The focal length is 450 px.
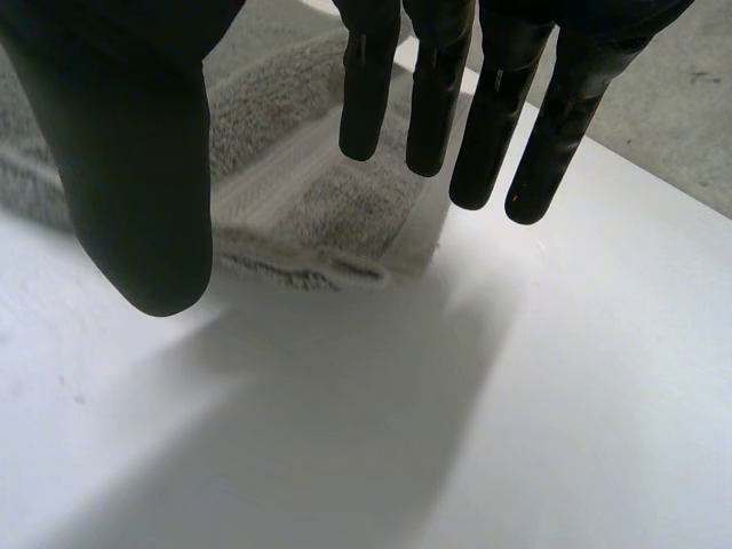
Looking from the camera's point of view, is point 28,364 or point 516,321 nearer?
point 28,364

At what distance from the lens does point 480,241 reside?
361mm

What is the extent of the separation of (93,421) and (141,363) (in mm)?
34

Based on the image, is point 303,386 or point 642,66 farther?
point 642,66

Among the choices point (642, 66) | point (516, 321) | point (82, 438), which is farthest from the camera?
point (642, 66)

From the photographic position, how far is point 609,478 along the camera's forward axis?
257 mm

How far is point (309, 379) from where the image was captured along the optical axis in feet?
0.820

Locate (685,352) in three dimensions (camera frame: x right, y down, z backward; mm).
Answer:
(247, 63, -340)

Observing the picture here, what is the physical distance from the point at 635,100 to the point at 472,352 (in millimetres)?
420

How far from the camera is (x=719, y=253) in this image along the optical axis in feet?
1.481

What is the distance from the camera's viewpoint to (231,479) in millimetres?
210

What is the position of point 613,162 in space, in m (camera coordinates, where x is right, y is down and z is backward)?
(0.290, -0.124, -0.516)

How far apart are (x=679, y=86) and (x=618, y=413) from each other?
40.9cm

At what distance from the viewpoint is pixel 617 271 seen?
0.385 meters

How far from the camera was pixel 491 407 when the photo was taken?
0.894ft

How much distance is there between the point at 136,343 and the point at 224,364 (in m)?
0.046

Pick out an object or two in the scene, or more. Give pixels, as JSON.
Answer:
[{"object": "towel", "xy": [299, 195]}]

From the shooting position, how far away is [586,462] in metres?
0.259
